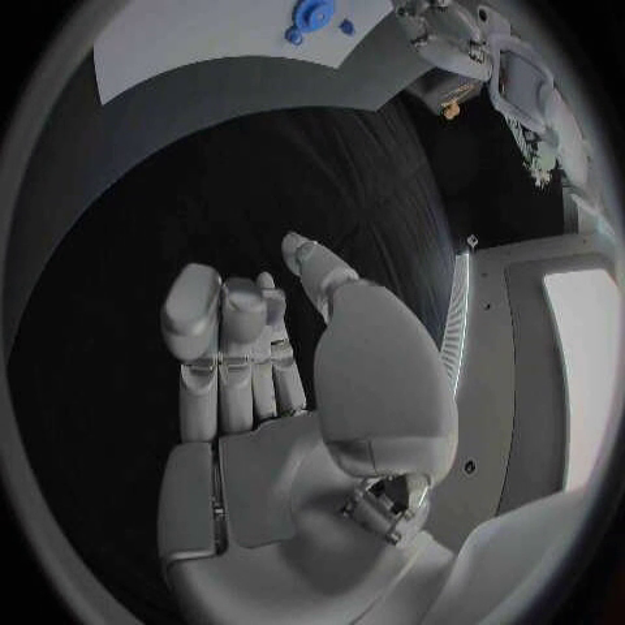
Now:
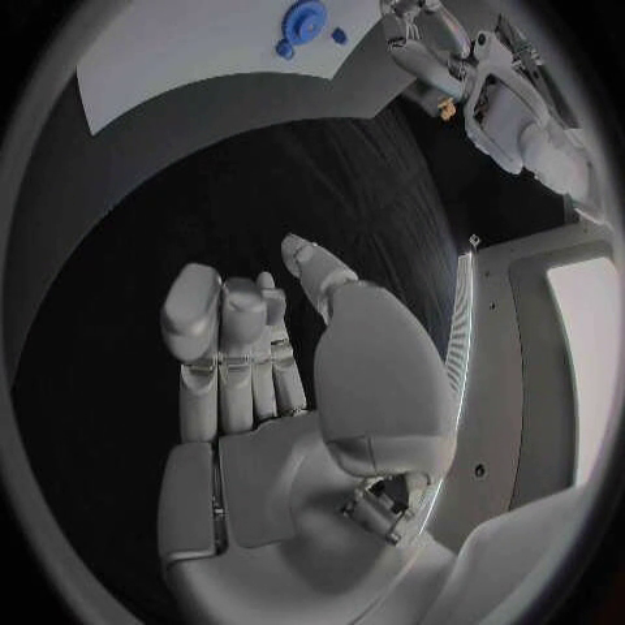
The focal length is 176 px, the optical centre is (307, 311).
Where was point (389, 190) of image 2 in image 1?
[390, 184]
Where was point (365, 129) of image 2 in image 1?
[367, 121]
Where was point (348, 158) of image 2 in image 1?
[350, 149]
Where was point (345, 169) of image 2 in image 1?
[346, 160]
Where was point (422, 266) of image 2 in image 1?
[419, 262]
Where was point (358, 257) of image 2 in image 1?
[356, 248]
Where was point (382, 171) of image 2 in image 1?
[383, 164]
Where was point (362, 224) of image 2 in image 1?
[361, 216]
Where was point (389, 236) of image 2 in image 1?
[388, 229]
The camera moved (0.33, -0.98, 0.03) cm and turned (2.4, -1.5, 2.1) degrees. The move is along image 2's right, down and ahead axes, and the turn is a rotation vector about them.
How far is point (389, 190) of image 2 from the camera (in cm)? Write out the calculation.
Match in image 1: (390, 184)
Lens distortion: too large to triangulate
Depth by eye ≈ 108.2 cm
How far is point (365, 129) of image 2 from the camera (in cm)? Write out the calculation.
Match in image 1: (367, 121)
Lens distortion: too large to triangulate
Depth by eye ≈ 101.0 cm
